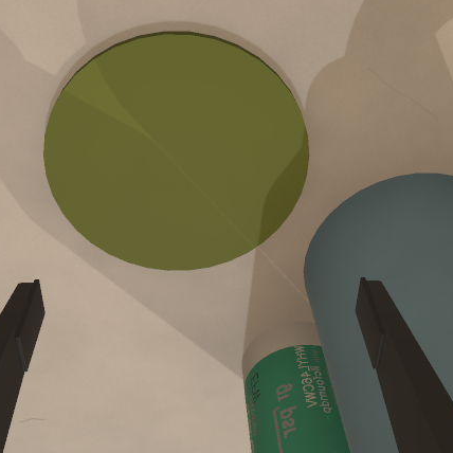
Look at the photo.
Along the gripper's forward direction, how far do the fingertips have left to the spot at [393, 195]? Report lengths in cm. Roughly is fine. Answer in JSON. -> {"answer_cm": 7}
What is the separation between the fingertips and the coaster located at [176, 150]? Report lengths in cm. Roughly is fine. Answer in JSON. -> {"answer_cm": 8}
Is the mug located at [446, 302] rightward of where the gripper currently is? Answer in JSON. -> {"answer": true}
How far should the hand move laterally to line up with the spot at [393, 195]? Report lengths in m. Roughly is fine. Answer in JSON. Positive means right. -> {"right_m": 0.07}
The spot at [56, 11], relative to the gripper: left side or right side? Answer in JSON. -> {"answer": "left"}
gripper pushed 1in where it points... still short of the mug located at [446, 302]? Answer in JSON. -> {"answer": false}
